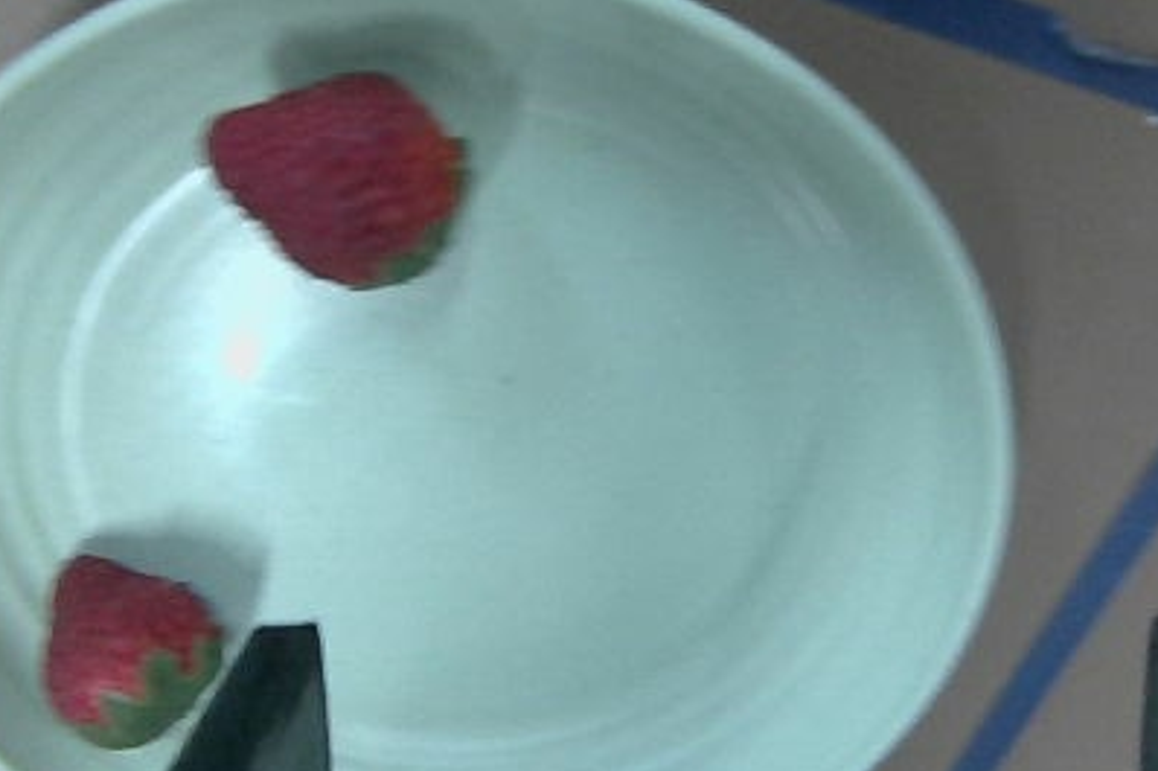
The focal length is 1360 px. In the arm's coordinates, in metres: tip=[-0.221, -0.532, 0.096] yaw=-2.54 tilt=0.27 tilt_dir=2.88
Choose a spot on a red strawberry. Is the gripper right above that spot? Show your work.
Red strawberry: at (341, 164)
Where the gripper would land: (611, 322)
Gap right in the picture ≈ -0.044 m
Gap up in the picture ≈ 0.037 m
Picture right, in the arm's axes = (cos(yaw), sin(yaw)) = (cos(-2.54), sin(-2.54)) = (-0.824, -0.566)
Picture up, in the arm's axes = (-sin(yaw), cos(yaw)) = (0.566, -0.824)
Move = gap right × picture right + gap up × picture up = -0.044 × (-0.824, -0.566) + 0.037 × (0.566, -0.824) = (0.057, -0.006) m
Goal = tip + move = (-0.221, -0.532) + (0.057, -0.006) = (-0.164, -0.538) m
Length of the move = √(0.057² + (-0.006)²) = 0.057 m
Lined up (within 0.02 m)? 0.057 ≥ 0.02, so no
